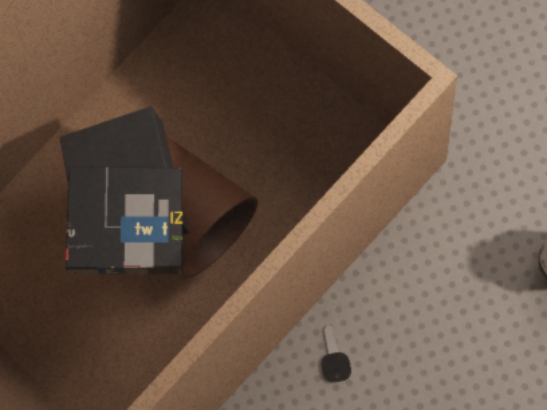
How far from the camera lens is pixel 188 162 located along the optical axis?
0.747 metres

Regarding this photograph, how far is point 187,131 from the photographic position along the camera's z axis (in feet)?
2.714

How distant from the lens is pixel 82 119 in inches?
33.29

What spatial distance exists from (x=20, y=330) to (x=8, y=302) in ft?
0.094

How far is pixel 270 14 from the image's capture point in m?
0.782

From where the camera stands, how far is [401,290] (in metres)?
0.772

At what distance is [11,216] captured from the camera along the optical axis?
2.747 ft

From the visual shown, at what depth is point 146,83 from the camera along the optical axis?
2.765 feet

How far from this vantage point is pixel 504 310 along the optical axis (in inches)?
29.75

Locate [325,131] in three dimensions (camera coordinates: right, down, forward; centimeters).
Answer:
(4.6, -6.5, 80.7)

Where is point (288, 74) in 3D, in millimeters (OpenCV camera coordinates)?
(14, -119, 823)
